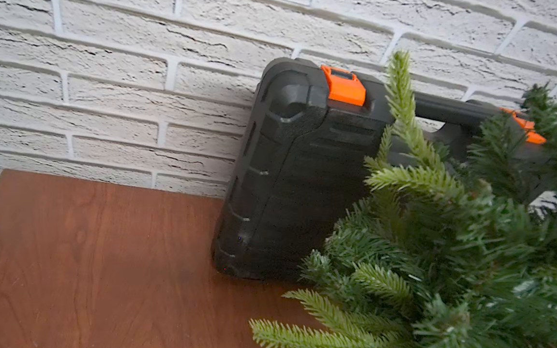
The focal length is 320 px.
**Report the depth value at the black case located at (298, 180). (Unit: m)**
0.363 m

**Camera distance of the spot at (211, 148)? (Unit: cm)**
55.2 cm

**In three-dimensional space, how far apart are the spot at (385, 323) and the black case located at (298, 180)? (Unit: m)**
0.153 m

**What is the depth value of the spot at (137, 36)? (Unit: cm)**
42.8 cm

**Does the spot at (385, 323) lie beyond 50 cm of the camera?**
No

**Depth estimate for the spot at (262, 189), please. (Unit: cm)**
36.2 cm

